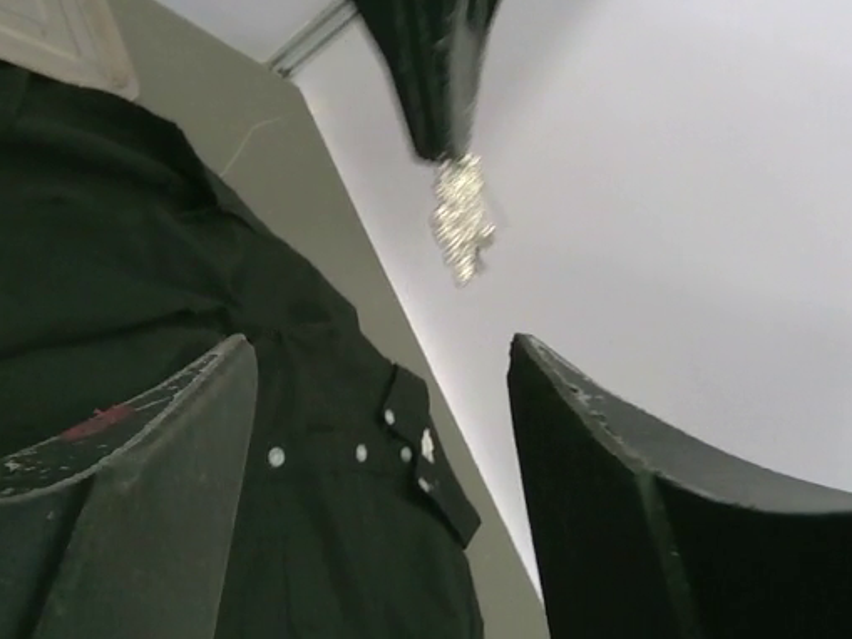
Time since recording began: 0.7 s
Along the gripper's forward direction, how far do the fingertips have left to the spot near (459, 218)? 5.1 centimeters.
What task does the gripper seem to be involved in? Probably handling clothing
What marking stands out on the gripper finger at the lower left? It has a red smudge along its scuffed upper edge.
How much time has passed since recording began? 0.7 s
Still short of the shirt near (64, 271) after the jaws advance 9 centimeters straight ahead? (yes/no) Yes.
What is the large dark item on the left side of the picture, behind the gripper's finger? A dark garment with buttons
